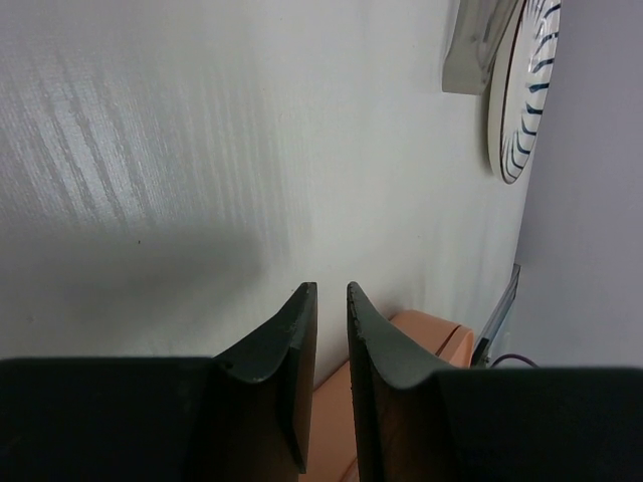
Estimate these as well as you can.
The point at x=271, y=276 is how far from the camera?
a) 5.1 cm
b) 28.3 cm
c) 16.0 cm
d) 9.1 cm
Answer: c)
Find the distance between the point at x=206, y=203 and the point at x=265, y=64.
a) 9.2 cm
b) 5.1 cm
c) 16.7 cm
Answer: b)
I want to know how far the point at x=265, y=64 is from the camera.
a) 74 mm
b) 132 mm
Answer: b)
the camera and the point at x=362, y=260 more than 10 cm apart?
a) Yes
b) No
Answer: a)
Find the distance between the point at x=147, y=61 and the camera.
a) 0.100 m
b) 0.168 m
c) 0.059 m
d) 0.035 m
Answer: a)
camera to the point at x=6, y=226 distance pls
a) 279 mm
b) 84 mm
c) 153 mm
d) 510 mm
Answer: b)
